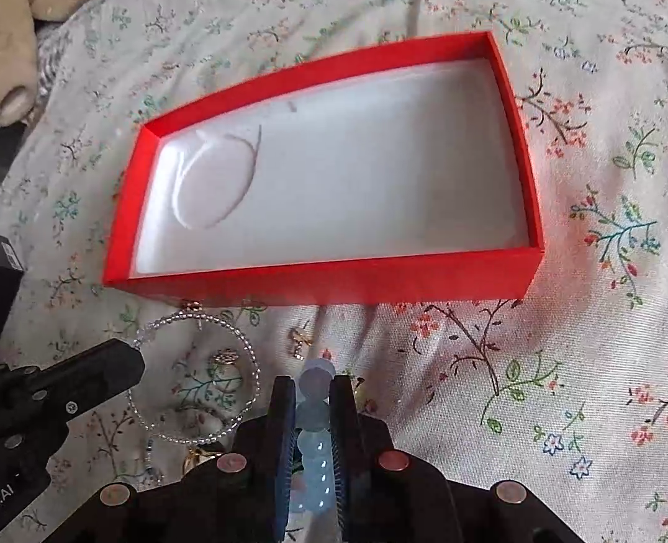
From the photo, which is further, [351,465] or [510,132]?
[510,132]

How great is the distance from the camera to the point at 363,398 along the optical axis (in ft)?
0.518

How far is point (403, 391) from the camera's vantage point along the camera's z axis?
149 mm

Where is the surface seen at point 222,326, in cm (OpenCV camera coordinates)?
(-5.8, 2.9, 19.2)

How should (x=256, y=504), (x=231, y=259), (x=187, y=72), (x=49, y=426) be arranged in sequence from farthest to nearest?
(x=187, y=72) → (x=231, y=259) → (x=49, y=426) → (x=256, y=504)

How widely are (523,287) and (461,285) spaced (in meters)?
0.025

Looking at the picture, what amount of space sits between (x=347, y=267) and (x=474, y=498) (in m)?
0.074

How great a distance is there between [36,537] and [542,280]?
0.389 m

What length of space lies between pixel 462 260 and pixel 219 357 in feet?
0.441

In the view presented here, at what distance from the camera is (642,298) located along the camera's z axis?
0.118 meters

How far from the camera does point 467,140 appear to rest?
0.416 ft

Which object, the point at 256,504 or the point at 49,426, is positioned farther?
the point at 49,426

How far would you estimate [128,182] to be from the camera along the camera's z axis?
17.4cm

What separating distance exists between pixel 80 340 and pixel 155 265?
112 mm

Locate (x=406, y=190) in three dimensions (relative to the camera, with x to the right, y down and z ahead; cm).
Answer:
(2.6, -2.9, 13.4)

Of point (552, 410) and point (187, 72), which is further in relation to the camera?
point (187, 72)

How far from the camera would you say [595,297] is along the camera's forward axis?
127 millimetres

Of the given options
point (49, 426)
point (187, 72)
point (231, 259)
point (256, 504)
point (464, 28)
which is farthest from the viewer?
point (187, 72)

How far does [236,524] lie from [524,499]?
59mm

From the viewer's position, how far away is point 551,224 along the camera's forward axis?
0.483ft

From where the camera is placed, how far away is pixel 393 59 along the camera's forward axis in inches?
5.50

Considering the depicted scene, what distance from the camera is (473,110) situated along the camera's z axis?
12.8 cm

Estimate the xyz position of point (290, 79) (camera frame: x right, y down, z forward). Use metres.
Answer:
(-0.019, -0.087, 0.156)
